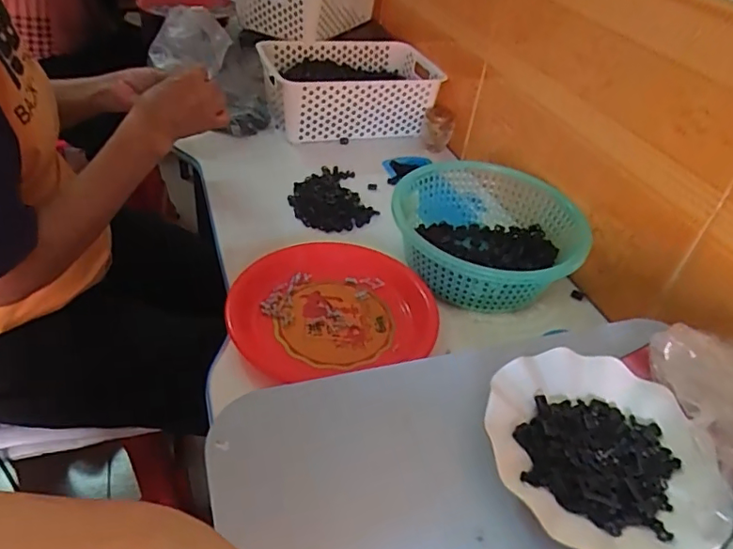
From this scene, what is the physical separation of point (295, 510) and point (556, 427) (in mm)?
219

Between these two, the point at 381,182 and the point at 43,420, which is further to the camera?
the point at 381,182

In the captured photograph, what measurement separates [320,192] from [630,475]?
529mm

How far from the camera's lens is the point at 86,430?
2.257 ft

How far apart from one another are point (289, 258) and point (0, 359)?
341mm

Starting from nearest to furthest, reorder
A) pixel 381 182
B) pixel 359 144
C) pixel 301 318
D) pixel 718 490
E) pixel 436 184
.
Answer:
pixel 718 490
pixel 301 318
pixel 436 184
pixel 381 182
pixel 359 144

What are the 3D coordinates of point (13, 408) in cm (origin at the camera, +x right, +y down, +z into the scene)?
(-40.3, 15.3, 62.0)

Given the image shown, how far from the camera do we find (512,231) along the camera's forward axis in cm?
74.3

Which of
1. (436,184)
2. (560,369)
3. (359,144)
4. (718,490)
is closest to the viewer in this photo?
(718,490)

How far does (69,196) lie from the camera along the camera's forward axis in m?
0.620

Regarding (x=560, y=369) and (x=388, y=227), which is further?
(x=388, y=227)

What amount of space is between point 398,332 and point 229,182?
0.351 metres

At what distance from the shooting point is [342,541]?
1.237 feet

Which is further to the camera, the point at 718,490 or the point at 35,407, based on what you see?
the point at 35,407

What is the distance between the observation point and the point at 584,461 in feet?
1.350

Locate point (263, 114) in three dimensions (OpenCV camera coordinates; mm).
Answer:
(-171, -266, 901)

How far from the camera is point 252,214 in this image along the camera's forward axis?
2.463 ft

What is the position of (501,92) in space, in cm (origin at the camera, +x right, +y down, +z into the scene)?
(21.8, -29.4, 87.6)

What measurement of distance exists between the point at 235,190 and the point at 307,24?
1.159 feet

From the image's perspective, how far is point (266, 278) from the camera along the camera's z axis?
631 mm

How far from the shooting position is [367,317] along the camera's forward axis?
61.7 centimetres

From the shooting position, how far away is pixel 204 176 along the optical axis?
78.1cm

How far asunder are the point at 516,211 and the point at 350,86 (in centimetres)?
31.9
